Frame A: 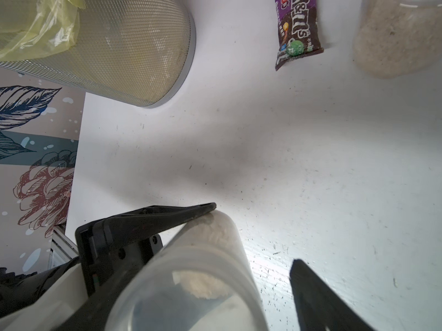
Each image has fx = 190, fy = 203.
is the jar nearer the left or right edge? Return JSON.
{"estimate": "right"}
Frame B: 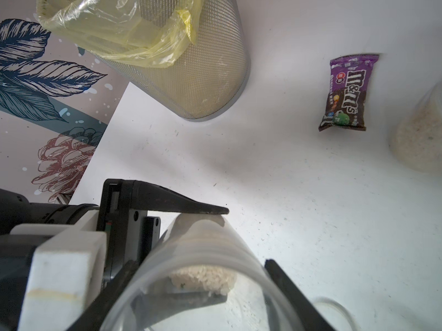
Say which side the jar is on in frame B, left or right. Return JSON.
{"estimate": "right"}
